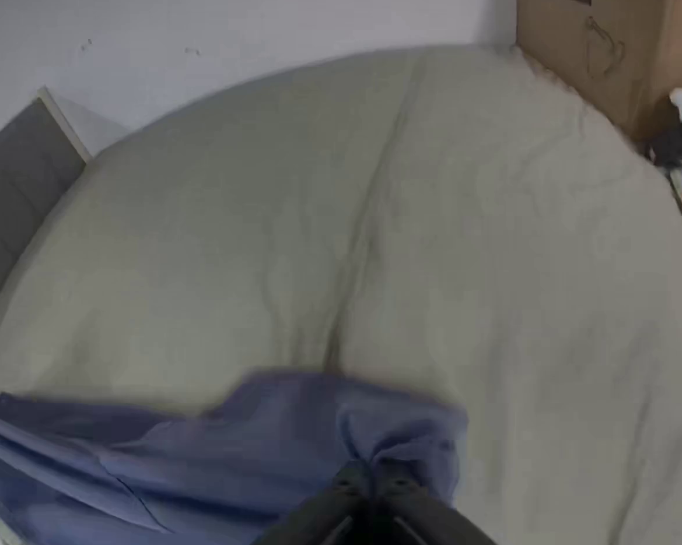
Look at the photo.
What's farther from the viewpoint: the point at column 115, row 144 or the point at column 349, row 148?
point at column 115, row 144

How far does the point at column 507, row 55 lie from the point of view of this shot (cm)? Number only.
66.7

Is the point at column 127, row 246 further away from the camera than the point at column 640, row 409?
Yes

Need depth of the point at column 315, row 74 from the camera. [cm] Number only.
75.5

How far away from the viewer does the point at column 181, row 144 sit (cm)? Number only.
66.2

Estimate the real-world distance between the point at column 181, row 144 and the point at column 115, row 144. [cm] Number only.
58.8

